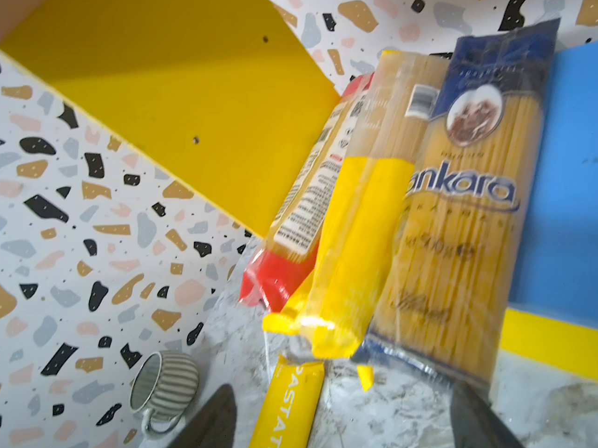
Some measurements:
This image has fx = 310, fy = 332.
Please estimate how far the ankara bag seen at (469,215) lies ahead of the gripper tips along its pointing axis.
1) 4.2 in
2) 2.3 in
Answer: 1)
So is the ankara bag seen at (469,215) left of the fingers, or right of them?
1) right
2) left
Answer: 1)
